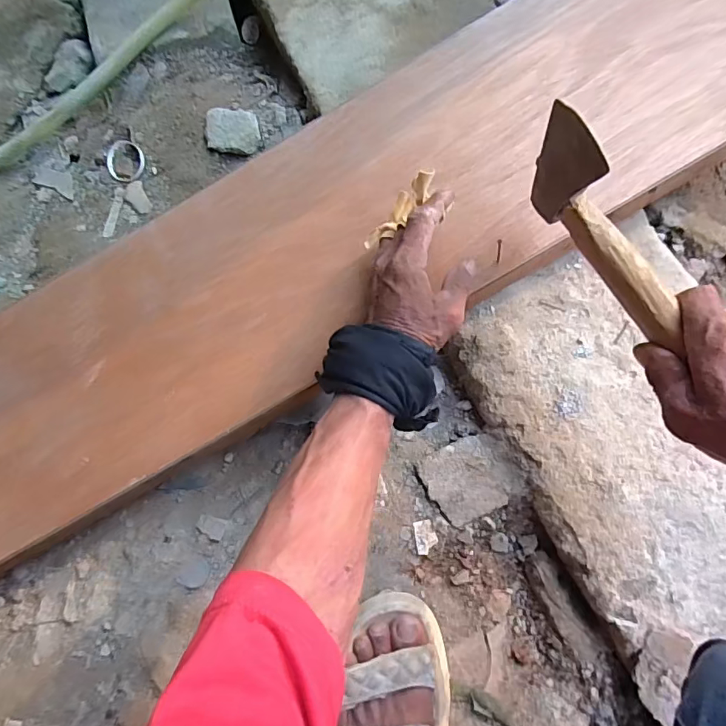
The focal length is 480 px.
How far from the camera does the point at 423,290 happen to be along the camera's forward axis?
37.6cm

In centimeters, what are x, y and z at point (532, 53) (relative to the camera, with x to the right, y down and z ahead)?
(16.8, -30.8, 47.5)

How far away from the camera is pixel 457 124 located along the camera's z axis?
1.582ft

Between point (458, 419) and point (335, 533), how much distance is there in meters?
0.26

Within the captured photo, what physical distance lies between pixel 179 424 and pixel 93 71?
54.4 cm

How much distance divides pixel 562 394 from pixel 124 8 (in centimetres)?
78.1

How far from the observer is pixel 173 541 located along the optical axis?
1.753 ft

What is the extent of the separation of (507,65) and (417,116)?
0.10 m

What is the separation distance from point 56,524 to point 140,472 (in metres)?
0.09

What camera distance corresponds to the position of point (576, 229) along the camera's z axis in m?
0.37

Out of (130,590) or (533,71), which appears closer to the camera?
(533,71)

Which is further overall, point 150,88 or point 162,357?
point 150,88

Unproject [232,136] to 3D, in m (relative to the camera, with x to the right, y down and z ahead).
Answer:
(-0.168, -0.293, 0.618)

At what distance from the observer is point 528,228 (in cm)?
44.7

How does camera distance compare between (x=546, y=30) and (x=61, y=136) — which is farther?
(x=61, y=136)

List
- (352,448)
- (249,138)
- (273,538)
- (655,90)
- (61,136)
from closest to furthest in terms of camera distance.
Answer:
(273,538), (352,448), (655,90), (249,138), (61,136)

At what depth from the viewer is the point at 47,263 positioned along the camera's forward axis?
65.4 cm

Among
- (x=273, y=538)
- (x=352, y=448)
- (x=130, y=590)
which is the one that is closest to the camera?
(x=273, y=538)

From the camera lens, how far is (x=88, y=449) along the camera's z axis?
0.48m

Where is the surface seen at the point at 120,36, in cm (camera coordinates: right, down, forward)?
(-33.8, -45.5, 66.5)

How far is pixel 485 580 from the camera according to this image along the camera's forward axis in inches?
19.11

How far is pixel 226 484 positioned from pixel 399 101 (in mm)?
452

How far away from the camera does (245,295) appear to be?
0.48 metres
